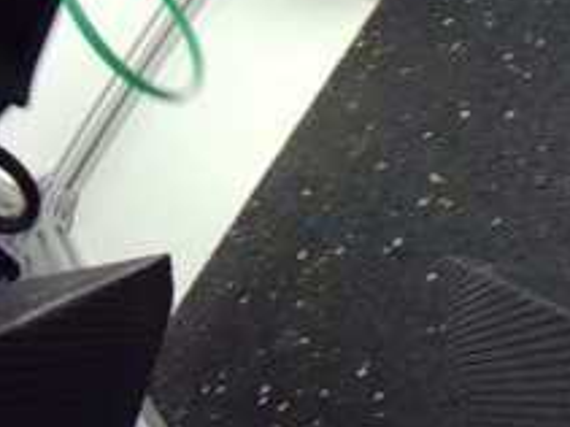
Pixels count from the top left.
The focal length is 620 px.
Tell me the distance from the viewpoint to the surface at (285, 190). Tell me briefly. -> The z-distance from the camera to the surface at (285, 190) is 51.2 centimeters.
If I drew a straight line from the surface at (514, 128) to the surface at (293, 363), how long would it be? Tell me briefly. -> Going straight from the surface at (514, 128) to the surface at (293, 363) covers 22.4 centimeters.
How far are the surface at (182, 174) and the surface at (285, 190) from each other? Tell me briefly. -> As the crow flies, the surface at (182, 174) to the surface at (285, 190) is 18.4 centimeters.
